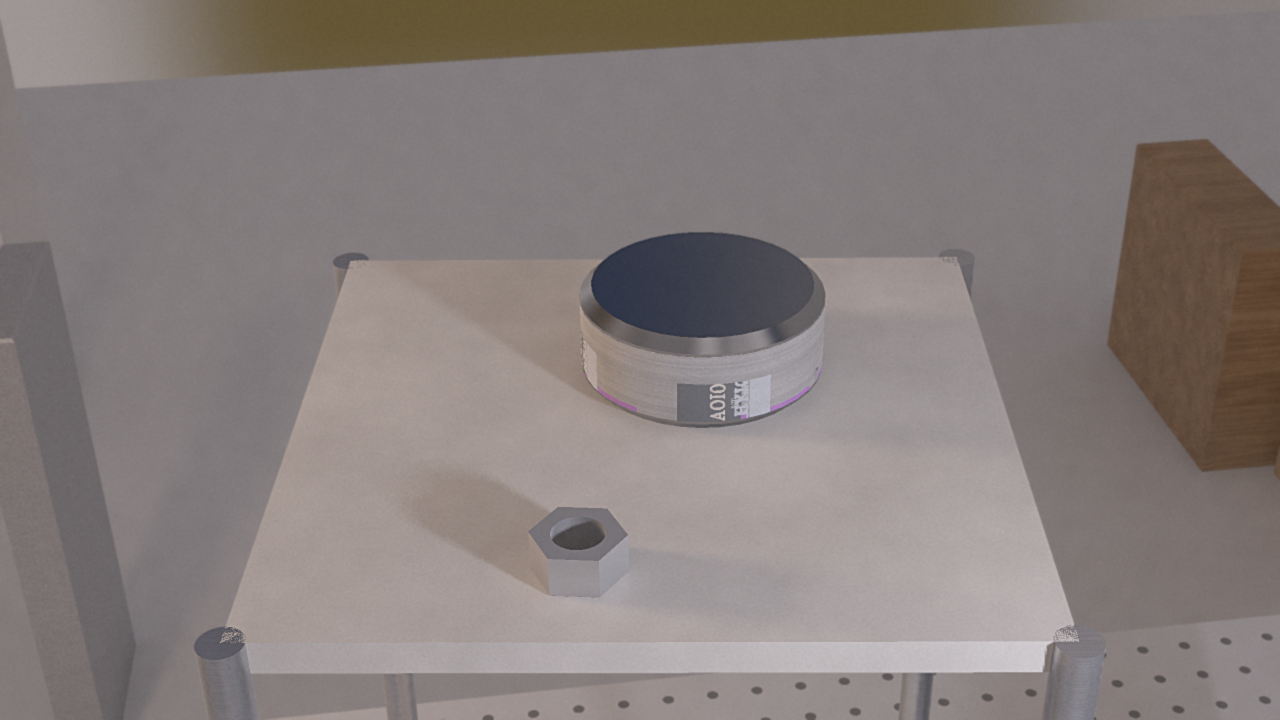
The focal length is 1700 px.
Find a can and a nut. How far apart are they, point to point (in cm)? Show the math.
Can: pixel (702, 329), depth ≈ 55.7 cm
Nut: pixel (578, 551), depth ≈ 49.0 cm
Offset in the image plane ≈ 7.6 cm
Depth offset = 55.7 - 49.0 = 6.7 cm
Total distance = √(offset in the image plane² + depth offset²) = √(7.6² + 6.7²) = 10.1 cm
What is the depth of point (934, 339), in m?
0.619
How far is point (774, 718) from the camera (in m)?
1.307
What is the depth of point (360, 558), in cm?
51.1
